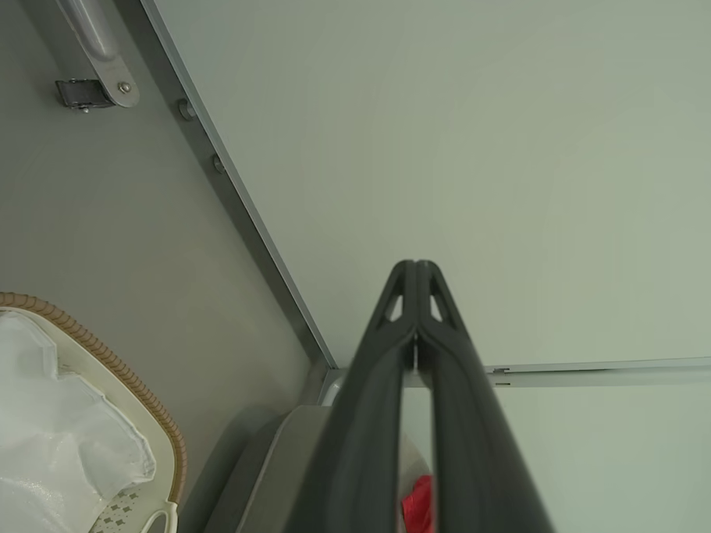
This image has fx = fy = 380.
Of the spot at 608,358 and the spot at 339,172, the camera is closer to the spot at 339,172.
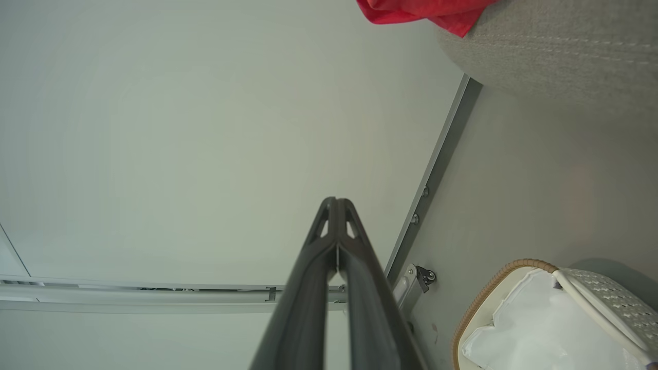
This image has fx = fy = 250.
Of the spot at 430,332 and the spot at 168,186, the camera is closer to the spot at 168,186.
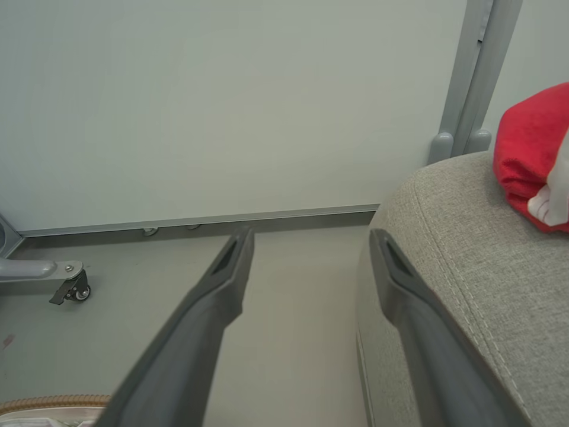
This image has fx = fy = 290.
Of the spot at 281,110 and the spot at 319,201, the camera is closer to the spot at 281,110.
